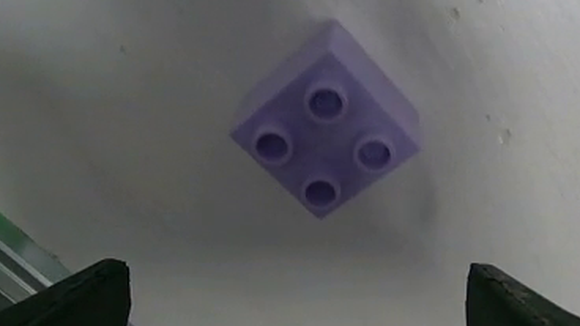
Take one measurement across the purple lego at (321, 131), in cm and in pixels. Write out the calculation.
Actual size: about 3.5 cm
Edges: (272, 175), (386, 75)
Apparent size = sqrt((386 - 272)^2 + (175 - 75)^2) = 152 px
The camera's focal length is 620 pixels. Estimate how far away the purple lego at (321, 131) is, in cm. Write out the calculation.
Distance from the camera = focal length * actual size / apparent size = 620 * 3.5 / 152 = 14.3 cm
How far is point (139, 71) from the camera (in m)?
0.153
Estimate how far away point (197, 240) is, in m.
0.182
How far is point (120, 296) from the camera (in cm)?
14.4
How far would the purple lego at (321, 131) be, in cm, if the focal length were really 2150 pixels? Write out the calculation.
Distance from the camera = focal length * actual size / apparent size = 2150 * 3.5 / 152 = 49.5 cm
